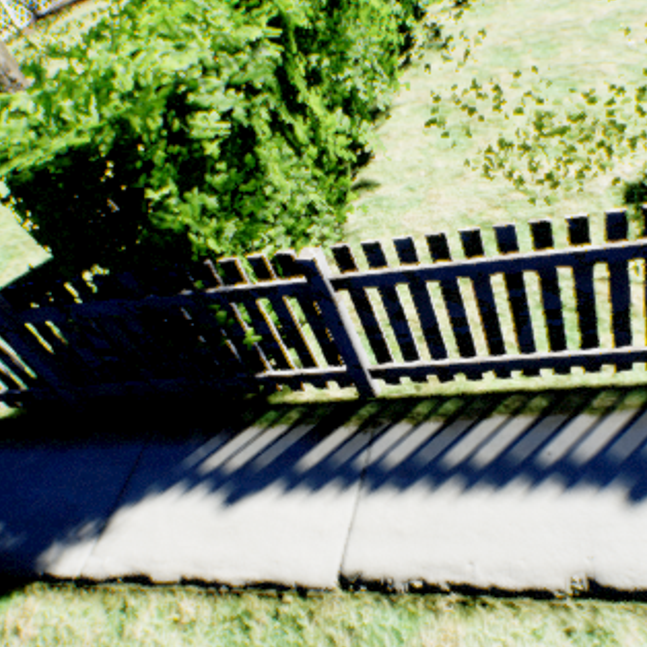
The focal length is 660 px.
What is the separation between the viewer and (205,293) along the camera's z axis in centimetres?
443

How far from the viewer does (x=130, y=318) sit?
15.9 feet

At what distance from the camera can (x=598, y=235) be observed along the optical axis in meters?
5.21

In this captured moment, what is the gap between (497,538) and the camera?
348cm

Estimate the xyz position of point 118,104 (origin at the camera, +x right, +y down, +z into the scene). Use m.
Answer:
(-1.03, -1.13, 3.63)

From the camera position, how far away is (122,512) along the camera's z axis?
15.2 feet

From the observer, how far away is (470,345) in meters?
4.21

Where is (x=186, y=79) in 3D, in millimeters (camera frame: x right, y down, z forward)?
(-783, -1446, 4129)

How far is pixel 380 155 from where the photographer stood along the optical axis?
7525 millimetres

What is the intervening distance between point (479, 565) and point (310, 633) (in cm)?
97

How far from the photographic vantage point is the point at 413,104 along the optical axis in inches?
326

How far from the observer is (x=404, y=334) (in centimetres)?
429

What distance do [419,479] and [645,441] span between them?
4.43 ft

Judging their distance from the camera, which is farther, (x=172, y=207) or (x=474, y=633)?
(x=172, y=207)

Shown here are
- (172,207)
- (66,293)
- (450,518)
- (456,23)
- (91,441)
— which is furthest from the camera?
(456,23)

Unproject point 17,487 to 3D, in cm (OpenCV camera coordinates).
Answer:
(-223, 123, 522)

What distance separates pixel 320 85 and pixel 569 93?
293 centimetres

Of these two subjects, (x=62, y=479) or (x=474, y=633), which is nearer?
(x=474, y=633)

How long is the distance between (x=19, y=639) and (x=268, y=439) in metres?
1.86

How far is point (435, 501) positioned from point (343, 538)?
59cm

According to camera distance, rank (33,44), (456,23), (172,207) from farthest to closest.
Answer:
(33,44) > (456,23) > (172,207)

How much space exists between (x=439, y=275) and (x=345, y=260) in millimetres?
579

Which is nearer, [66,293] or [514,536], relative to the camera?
[514,536]
